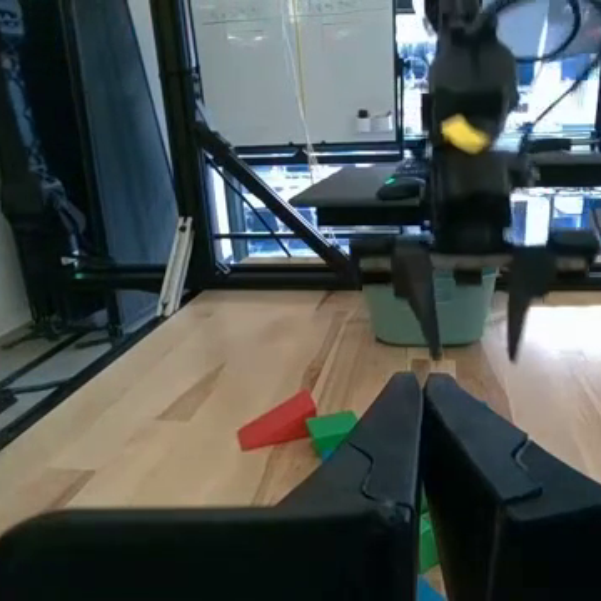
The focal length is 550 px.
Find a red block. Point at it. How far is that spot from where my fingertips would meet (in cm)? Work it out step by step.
Where the fingertips would meet: pixel (425, 395), depth ≈ 10.9 cm
Red block: pixel (279, 428), depth ≈ 42.6 cm
Ahead = object depth − fingertip depth = 42.6 − 10.9 = 31.7 cm
Right of the fingertips ≈ -8.4 cm
Down from the fingertips ≈ 8.0 cm
Distance = √(ahead² + right² + down²) = √(31.7² + (-8.4)² + 8.0²) = 33.8 cm
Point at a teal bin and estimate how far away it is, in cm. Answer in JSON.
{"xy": [464, 301], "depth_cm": 56.0}
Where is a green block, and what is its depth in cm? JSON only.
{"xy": [331, 426], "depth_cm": 40.9}
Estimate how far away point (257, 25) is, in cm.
315.4
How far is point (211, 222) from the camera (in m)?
0.786
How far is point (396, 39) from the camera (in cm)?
305.5
